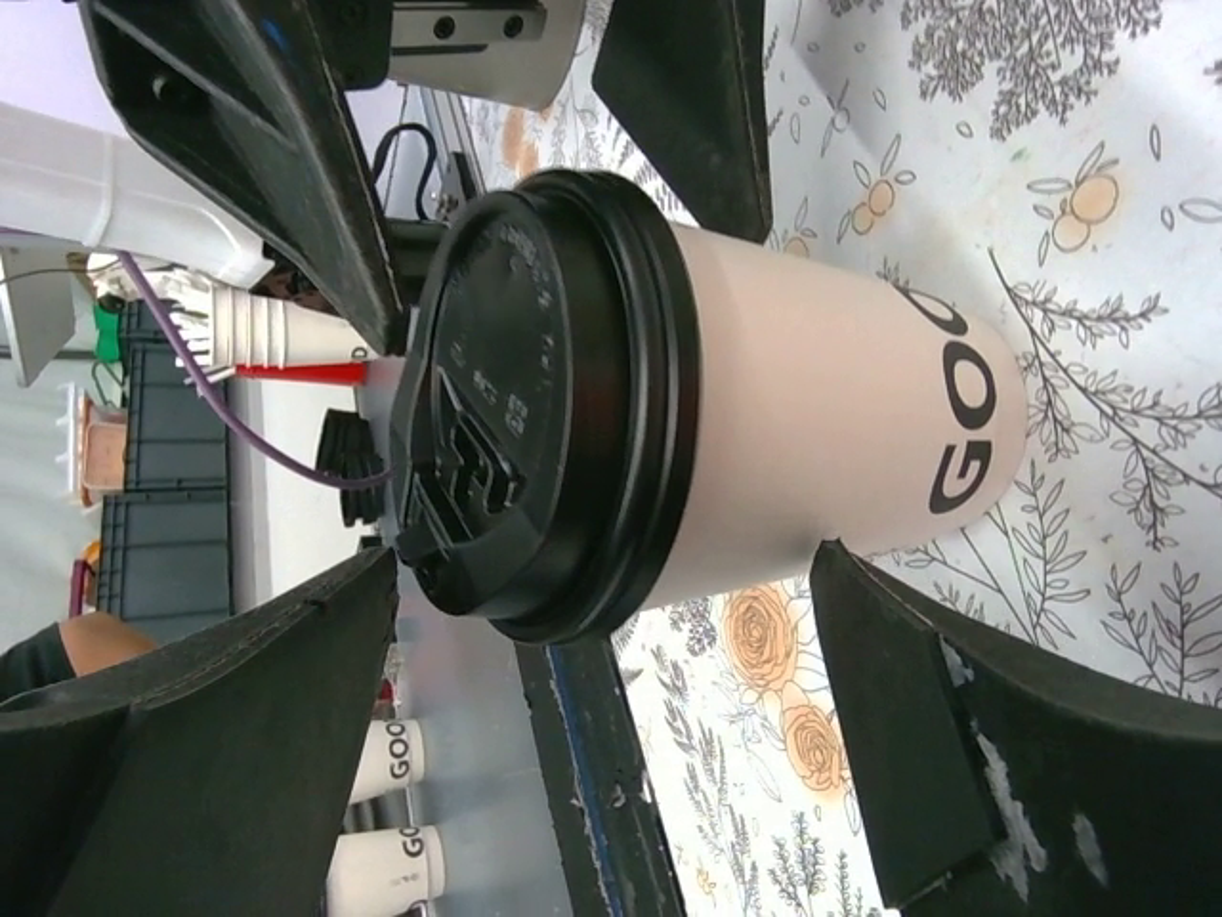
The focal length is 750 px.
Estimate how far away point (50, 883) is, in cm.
6.1
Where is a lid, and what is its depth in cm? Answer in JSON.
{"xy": [545, 421], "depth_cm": 11.6}
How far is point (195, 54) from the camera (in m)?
0.131
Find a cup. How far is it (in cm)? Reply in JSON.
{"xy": [646, 409], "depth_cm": 11.0}
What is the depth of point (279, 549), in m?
2.354
